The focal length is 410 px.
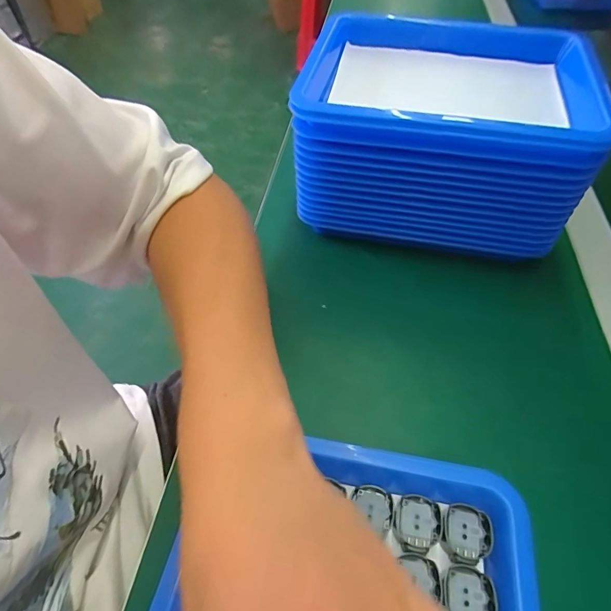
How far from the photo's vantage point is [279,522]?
0.15 m

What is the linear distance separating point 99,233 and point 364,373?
253mm

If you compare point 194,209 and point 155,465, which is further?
point 155,465

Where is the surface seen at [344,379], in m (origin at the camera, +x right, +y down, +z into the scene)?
(0.038, 0.072, 0.397)

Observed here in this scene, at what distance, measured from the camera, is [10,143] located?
7.94 inches

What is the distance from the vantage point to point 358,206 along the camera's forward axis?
33.3 cm

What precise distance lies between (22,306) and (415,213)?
0.889ft

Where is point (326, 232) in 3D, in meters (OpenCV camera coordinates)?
(0.019, -0.064, 0.365)

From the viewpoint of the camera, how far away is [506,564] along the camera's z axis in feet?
0.68

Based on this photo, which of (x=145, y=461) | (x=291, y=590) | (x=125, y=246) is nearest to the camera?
(x=291, y=590)

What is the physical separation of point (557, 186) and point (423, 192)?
0.292ft

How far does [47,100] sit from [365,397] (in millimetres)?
323

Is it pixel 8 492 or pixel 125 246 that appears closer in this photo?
pixel 8 492

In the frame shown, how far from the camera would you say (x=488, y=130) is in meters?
0.26

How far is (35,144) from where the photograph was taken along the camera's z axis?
0.687 ft

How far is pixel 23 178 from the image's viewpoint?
212 millimetres

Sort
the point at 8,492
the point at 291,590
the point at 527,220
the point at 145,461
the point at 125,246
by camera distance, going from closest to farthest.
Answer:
the point at 291,590 < the point at 8,492 < the point at 125,246 < the point at 527,220 < the point at 145,461

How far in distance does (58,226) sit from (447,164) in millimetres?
248

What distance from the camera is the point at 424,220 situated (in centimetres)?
32.9

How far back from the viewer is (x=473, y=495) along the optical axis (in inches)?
8.58

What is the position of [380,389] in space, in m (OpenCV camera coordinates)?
(0.072, 0.080, 0.389)

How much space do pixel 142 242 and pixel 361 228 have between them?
17.3cm

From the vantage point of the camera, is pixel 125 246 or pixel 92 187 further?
pixel 125 246
